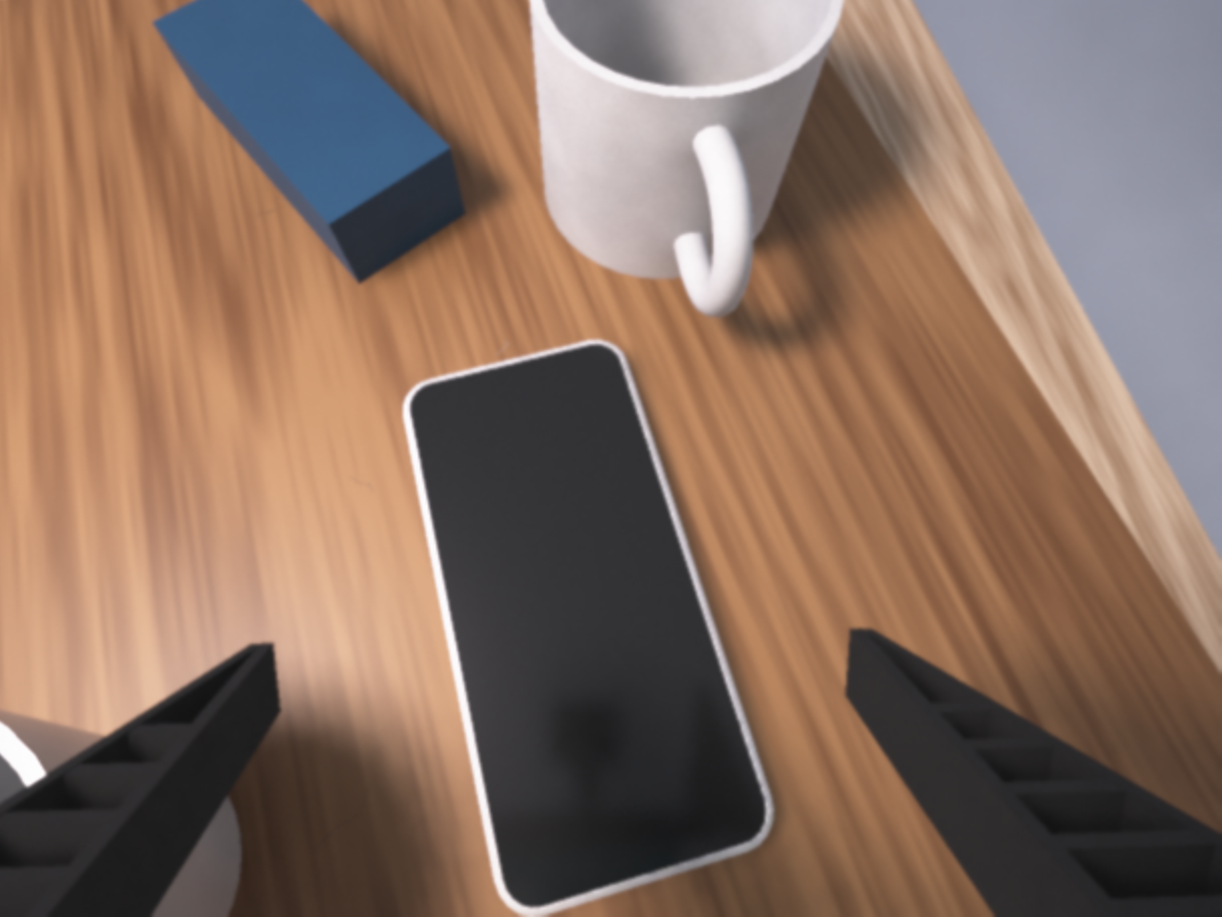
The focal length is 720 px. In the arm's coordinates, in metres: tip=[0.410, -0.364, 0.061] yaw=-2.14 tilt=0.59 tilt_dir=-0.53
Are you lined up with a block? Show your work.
Block: pixel (316, 119)
Where the gripper would land: (573, 689)
Offset right in the image ≈ -0.078 m
Offset up in the image ≈ 0.173 m
Image right, in the arm's axes = (cos(yaw), sin(yaw)) = (cos(-2.14), sin(-2.14)) = (-0.539, -0.842)
Image up, in the arm's axes = (-sin(yaw), cos(yaw)) = (0.842, -0.539)
Move = offset right · image right + offset up · image up = -0.078 · (-0.539, -0.842) + 0.173 · (0.842, -0.539) = (0.188, -0.028) m
New position = tip + move = (0.410, -0.364) + (0.188, -0.028) = (0.598, -0.392) m
Length of the move = √(0.188² + (-0.028)²) = 0.190 m
Lined up (within 0.02 m)? 0.190 ≥ 0.02, so no
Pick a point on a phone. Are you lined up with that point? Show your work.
Phone: pixel (577, 632)
Where the gripper would land: (573, 689)
Offset right in the image ≈ 0.001 m
Offset up in the image ≈ 0.015 m
Image right, in the arm's axes = (cos(yaw), sin(yaw)) = (cos(-2.14), sin(-2.14)) = (-0.539, -0.842)
Image up, in the arm's axes = (-sin(yaw), cos(yaw)) = (0.842, -0.539)
Move = offset right · image right + offset up · image up = 0.001 · (-0.539, -0.842) + 0.015 · (0.842, -0.539) = (0.012, -0.009) m
New position = tip + move = (0.410, -0.364) + (0.012, -0.009) = (0.422, -0.373) m
Length of the move = √(0.012² + (-0.009)²) = 0.015 m
Lined up (within 0.02 m)? 0.015 < 0.02, so yes
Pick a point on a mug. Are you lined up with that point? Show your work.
Mug: pixel (656, 133)
Where the gripper would land: (573, 689)
Offset right in the image ≈ 0.026 m
Offset up in the image ≈ 0.133 m
Image right, in the arm's axes = (cos(yaw), sin(yaw)) = (cos(-2.14), sin(-2.14)) = (-0.539, -0.842)
Image up, in the arm's axes = (-sin(yaw), cos(yaw)) = (0.842, -0.539)
Move = offset right · image right + offset up · image up = 0.026 · (-0.539, -0.842) + 0.133 · (0.842, -0.539) = (0.098, -0.094) m
New position = tip + move = (0.410, -0.364) + (0.098, -0.094) = (0.508, -0.458) m
Length of the move = √(0.098² + (-0.094)²) = 0.136 m
Lined up (within 0.02 m)? 0.136 ≥ 0.02, so no
